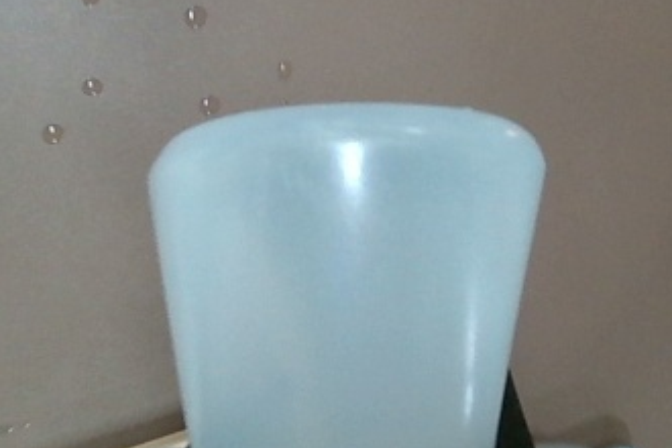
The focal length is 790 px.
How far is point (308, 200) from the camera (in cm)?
12.5
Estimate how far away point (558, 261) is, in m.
0.48
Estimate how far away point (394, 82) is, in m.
0.44
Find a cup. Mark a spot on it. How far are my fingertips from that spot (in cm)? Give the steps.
Where the fingertips would meet: at (374, 404), depth: about 16.4 cm
Cup: at (347, 241), depth: about 12.4 cm
Forward = object depth - fingertip depth = 12.4 - 16.4 = -4.0 cm
Right of the fingertips: about -0.2 cm
Down from the fingertips: about -4.0 cm
Straight-line distance = sqrt(forward^2 + right^2 + down^2) = sqrt((-4.0)^2 + (-0.2)^2 + (-4.0)^2) = 5.7 cm
